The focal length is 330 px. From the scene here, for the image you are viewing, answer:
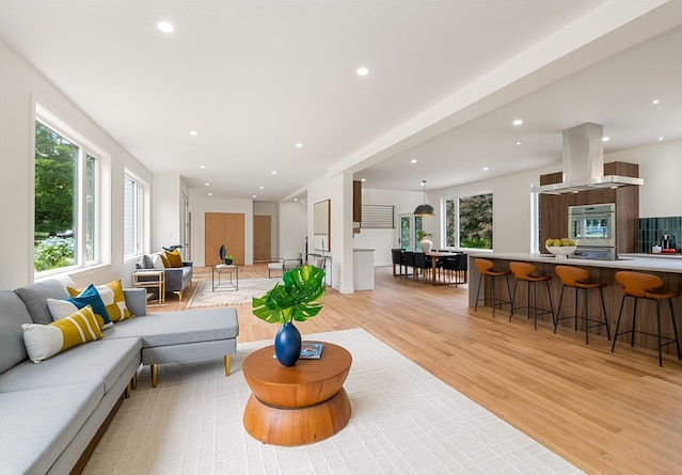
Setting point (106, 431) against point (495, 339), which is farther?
point (495, 339)

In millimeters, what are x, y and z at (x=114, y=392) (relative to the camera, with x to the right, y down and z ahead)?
(-1406, 961, 2062)

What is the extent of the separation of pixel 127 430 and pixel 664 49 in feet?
16.0

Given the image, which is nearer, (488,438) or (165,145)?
(488,438)

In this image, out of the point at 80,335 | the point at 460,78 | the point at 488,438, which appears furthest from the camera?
the point at 460,78

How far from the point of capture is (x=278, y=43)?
100 inches

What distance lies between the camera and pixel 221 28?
2.37 meters

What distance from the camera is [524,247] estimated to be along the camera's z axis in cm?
812

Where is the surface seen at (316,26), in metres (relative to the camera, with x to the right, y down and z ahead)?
(-0.17, -1.49, 2.34)

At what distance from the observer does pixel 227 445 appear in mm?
1947

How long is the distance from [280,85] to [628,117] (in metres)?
4.48

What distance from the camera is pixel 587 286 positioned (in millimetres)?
3761

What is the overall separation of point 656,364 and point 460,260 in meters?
4.77

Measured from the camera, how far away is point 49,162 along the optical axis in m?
3.63

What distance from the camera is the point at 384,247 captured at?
12.3m

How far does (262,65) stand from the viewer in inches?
114

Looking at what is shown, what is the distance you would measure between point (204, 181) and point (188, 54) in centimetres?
713

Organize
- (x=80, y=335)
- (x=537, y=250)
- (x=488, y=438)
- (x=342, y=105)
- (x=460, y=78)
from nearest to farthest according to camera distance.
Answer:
(x=488, y=438) → (x=80, y=335) → (x=460, y=78) → (x=342, y=105) → (x=537, y=250)

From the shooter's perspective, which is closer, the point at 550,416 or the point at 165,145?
the point at 550,416

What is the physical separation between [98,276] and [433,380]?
4647 millimetres

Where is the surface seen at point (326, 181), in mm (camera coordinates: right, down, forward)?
(-368, -1357, 8092)

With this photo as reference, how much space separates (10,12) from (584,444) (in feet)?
14.9

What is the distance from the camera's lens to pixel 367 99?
363 centimetres
